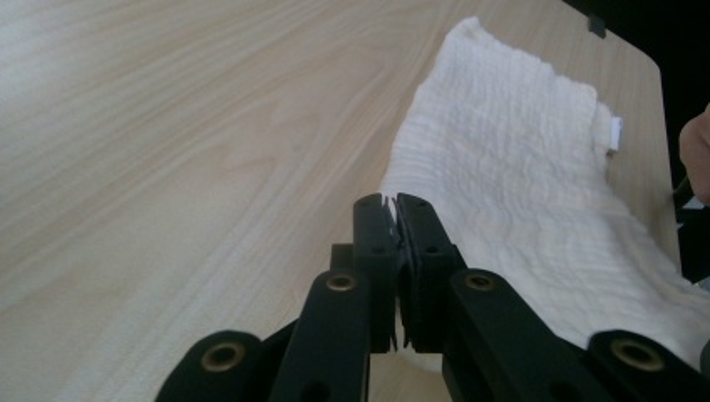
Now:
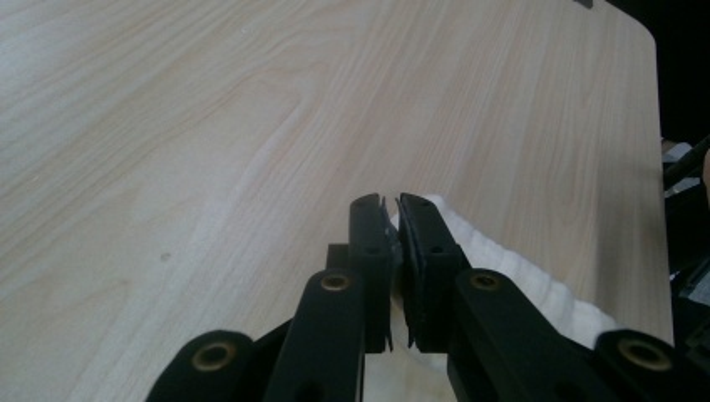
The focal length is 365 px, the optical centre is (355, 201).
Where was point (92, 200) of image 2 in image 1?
[246, 105]
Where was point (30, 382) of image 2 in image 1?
[217, 205]
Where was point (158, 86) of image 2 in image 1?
[284, 43]
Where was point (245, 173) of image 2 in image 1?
[348, 107]
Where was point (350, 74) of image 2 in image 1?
[418, 56]
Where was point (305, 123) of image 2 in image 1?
[388, 82]
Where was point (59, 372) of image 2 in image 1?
[234, 204]
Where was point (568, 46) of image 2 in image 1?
[586, 62]
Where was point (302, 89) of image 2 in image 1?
[384, 60]
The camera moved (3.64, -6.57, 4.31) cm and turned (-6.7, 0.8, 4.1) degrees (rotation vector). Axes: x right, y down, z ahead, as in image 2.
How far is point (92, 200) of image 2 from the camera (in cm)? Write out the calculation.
Match in image 1: (246, 105)
Lens distortion: small
With the camera's turn undone = (246, 105) rotated by (6.7, -0.8, -4.1) degrees = (228, 66)
Disparity in x = 228 - 92 = 136 px
Pixels from centre = 228 - 355 = -127 px
Depth = (focal length · move right - pixels from centre · move ahead) / disparity = (365 · 3.64 - (-127) · 4.31) / 136 = (1328.6 - (-547.37)) / 136 = 1875.97 / 136 = 13.8 cm
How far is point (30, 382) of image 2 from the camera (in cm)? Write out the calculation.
Match in image 1: (217, 205)
Lens distortion: small
With the camera's turn undone = (217, 205) rotated by (6.7, -0.8, -4.1) degrees = (210, 172)
Disparity in y = 172 - 382 = -210 px
Pixels from centre = 172 - 201 = -29 px
Depth = (focal length · move down - pixels from centre · move ahead) / disparity = (365 · (-6.57) - (-29) · 4.31) / (-210) = (-2398.05 - (-124.99)) / (-210) = -2273.06 / (-210) = 10.8 cm
